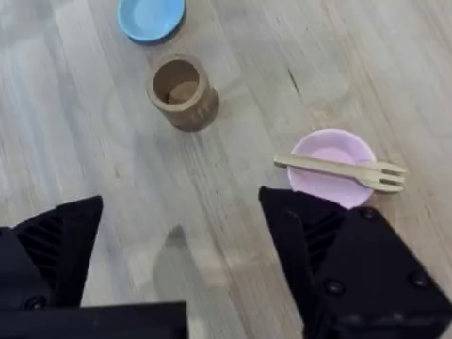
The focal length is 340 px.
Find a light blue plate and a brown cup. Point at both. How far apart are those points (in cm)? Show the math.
Light blue plate: at (150, 18), depth ≈ 39.5 cm
Brown cup: at (179, 89), depth ≈ 35.9 cm
Gap in the image plane ≈ 9.6 cm
Depth gap = 39.5 - 35.9 = 3.6 cm
Distance = √(gap in the image plane² + depth gap²) = √(9.6² + 3.6²) = 10.3 cm
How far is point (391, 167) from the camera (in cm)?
30.3
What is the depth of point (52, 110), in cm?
40.6
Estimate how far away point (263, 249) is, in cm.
33.3
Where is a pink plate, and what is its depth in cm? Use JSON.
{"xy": [334, 145], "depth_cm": 32.9}
